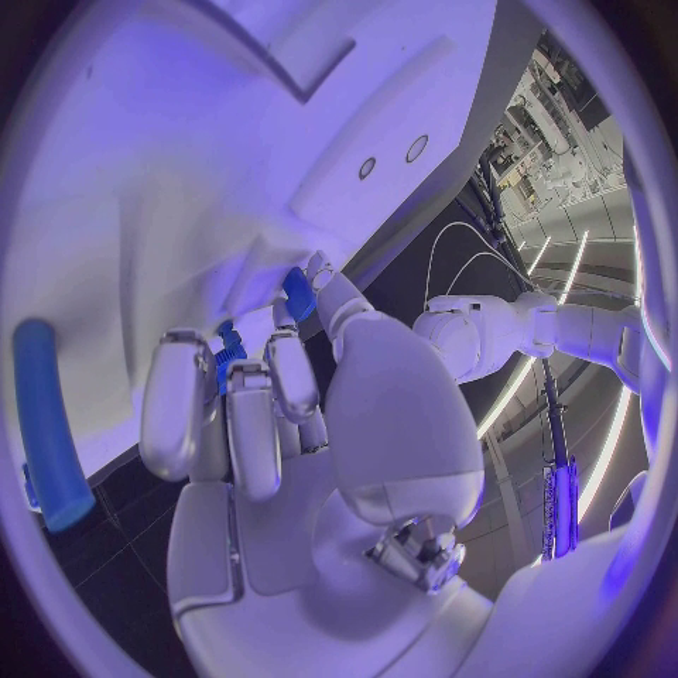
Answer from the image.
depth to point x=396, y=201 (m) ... 0.176
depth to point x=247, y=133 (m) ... 0.046
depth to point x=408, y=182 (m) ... 0.157
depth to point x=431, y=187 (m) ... 0.224
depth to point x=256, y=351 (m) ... 0.246
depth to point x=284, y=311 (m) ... 0.140
